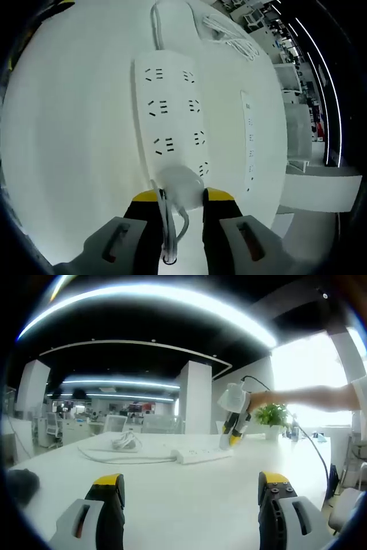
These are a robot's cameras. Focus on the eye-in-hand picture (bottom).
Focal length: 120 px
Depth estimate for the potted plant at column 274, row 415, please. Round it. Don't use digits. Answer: Eighty-five centimetres.
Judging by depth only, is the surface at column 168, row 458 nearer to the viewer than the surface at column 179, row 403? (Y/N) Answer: Y.
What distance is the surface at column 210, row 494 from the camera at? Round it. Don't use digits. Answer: Sixteen centimetres.
